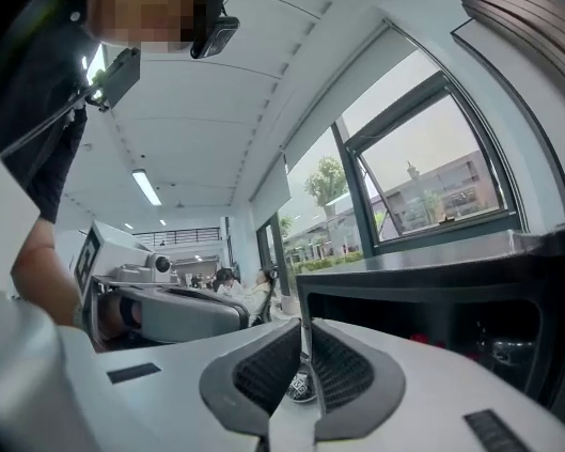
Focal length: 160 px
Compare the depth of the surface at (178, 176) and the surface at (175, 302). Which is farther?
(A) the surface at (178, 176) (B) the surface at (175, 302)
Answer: A
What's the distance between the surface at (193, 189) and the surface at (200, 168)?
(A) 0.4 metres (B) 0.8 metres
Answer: B
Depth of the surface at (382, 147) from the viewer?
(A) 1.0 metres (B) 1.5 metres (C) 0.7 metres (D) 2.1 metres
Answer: A
